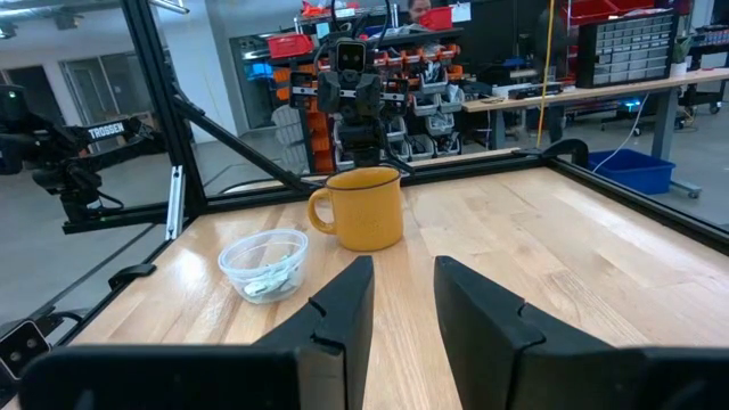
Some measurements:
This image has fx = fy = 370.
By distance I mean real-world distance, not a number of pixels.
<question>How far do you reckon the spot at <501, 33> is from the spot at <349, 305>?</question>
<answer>roughly 4.57 meters</answer>
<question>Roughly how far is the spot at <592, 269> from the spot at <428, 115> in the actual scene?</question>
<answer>roughly 1.94 meters</answer>
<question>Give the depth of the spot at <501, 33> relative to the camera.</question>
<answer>roughly 3.96 meters</answer>
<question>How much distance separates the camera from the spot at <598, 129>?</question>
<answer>roughly 4.02 meters</answer>
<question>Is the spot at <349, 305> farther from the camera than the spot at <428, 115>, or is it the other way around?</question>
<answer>the spot at <428, 115></answer>
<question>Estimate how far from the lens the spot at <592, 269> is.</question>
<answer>roughly 0.40 meters</answer>
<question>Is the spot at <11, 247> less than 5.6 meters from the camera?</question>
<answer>yes</answer>
